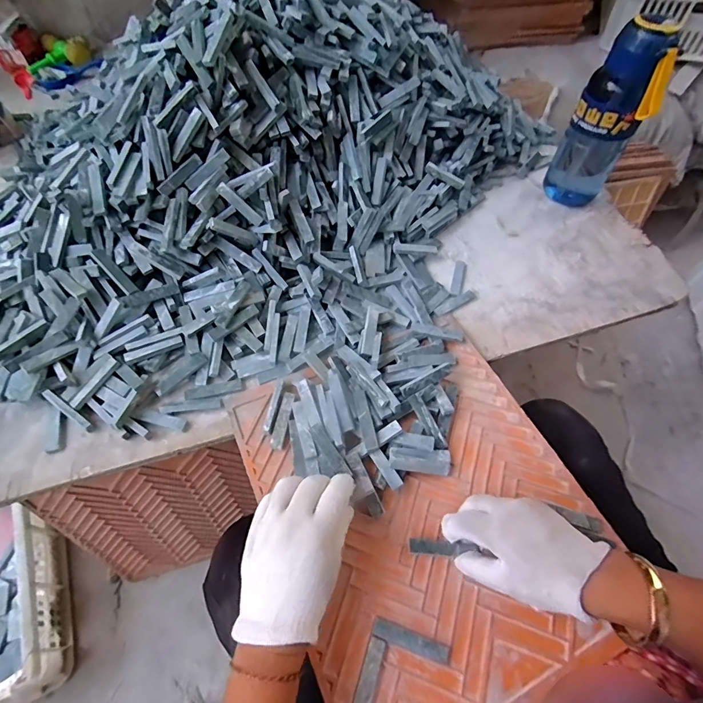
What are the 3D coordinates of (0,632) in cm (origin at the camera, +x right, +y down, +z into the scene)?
(-57.6, 46.1, 65.3)

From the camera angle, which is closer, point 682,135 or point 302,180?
point 302,180

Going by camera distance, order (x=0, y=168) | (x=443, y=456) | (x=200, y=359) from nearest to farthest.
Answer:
(x=443, y=456) → (x=200, y=359) → (x=0, y=168)

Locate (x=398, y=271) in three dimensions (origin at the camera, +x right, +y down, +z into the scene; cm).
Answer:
(6.3, -10.6, 52.8)

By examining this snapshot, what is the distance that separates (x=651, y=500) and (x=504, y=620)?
69.2cm

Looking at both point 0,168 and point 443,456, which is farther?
point 0,168

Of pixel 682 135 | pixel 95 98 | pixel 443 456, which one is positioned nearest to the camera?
pixel 443 456

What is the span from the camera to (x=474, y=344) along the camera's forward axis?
0.489 meters

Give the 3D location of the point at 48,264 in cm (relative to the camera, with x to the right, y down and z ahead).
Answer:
(-35.3, -10.2, 46.4)

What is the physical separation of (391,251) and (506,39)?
768mm

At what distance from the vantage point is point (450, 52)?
60.2cm

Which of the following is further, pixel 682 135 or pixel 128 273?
pixel 682 135

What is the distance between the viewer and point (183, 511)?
0.643 m

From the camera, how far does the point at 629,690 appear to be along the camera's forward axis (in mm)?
244

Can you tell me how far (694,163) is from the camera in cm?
110.9

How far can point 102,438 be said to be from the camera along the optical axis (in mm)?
413

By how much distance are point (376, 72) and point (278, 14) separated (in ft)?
0.450

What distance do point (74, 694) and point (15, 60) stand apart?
1.076 meters

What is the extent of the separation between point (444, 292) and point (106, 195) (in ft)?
1.376

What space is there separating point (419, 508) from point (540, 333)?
0.271 metres

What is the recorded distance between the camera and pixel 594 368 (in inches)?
39.24

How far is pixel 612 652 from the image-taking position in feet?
1.077

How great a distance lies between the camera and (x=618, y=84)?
19.09 inches
